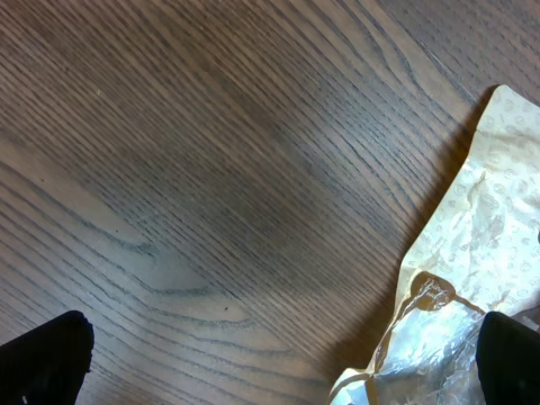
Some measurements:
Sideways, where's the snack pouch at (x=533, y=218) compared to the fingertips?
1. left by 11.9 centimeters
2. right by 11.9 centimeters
2. right by 11.9 centimeters

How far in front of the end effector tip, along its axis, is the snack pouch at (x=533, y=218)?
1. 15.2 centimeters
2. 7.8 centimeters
2. 7.8 centimeters

